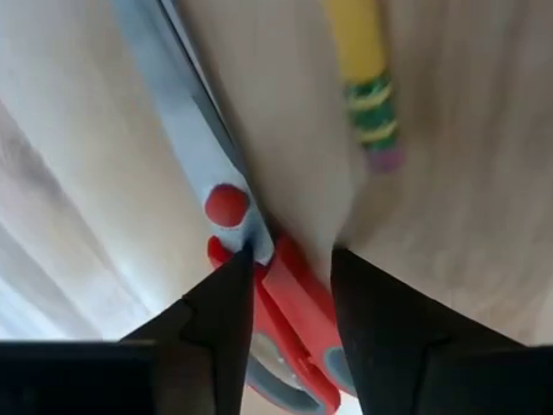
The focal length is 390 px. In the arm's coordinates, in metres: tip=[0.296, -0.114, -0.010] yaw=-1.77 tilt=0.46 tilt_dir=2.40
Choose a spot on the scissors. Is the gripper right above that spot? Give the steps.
Scissors: at (234, 240)
Where the gripper would land: (296, 269)
Error right in the picture ≈ -0.018 m
Error up in the picture ≈ 0.008 m
Picture right, in the arm's axes = (cos(yaw), sin(yaw)) = (cos(-1.77), sin(-1.77)) = (-0.198, -0.980)
Picture up, in the arm's axes = (-sin(yaw), cos(yaw)) = (0.980, -0.198)
Move = error right × picture right + error up × picture up = -0.018 × (-0.198, -0.980) + 0.008 × (0.980, -0.198) = (0.011, 0.016) m
Target = tip + move = (0.296, -0.114) + (0.011, 0.016) = (0.307, -0.098) m
Distance to move = √(0.011² + 0.016²) = 0.019 m
Lined up (within 0.02 m)? 0.019 < 0.02, so yes
